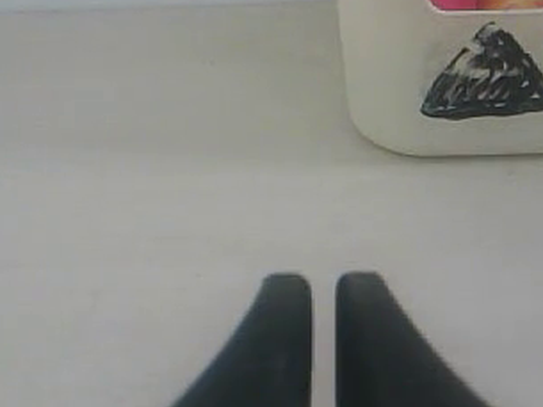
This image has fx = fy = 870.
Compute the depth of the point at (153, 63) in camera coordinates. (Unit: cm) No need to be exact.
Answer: ~62cm.
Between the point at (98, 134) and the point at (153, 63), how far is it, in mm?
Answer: ~96mm.
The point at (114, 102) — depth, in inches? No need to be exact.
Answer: ~23in.
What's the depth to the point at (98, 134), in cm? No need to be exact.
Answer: ~55cm.
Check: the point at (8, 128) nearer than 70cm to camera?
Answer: Yes.
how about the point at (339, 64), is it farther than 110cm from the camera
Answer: No.
